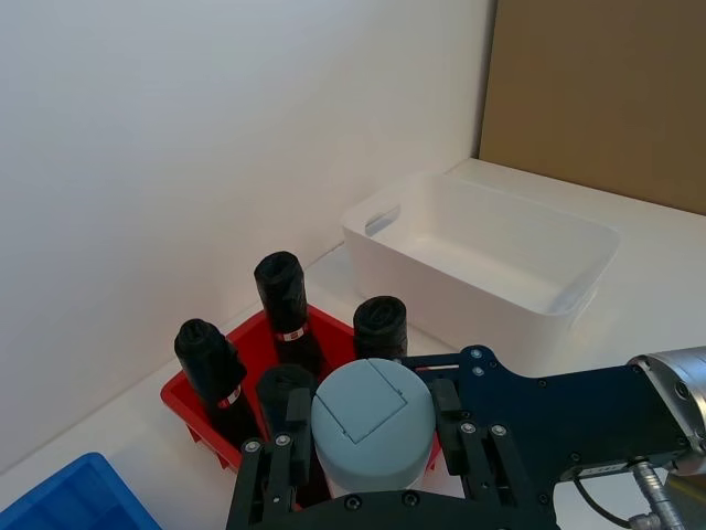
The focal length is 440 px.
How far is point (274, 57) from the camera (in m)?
0.50
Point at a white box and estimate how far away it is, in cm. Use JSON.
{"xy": [489, 267], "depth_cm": 64.1}
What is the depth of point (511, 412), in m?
0.20
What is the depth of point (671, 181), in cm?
75.7
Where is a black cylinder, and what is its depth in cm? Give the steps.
Pixel: (381, 315)
Edges: (354, 327), (406, 327)
Size in the image = 406 - 354 = 52 px
Real size ~ 4.2 cm
Depth = focal length * real size / size in the image = 440 * 4.2 / 52 = 35.5 cm
